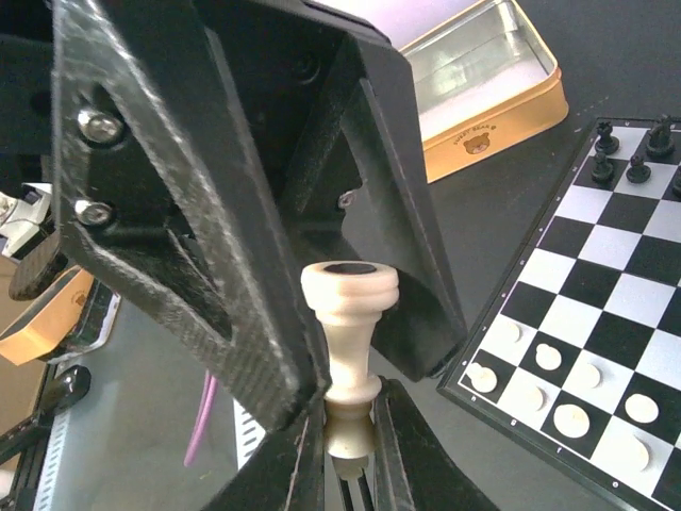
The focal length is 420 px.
Given pixel (219,460) and pixel (646,233), the farther one from the lens is pixel (219,460).
Pixel (250,246) appears at a camera distance of 6.1cm.
The camera is separated from pixel (457,100) by 51.0cm.
Taking depth into account, pixel (457,100) and pixel (227,299) are 51.4cm apart.
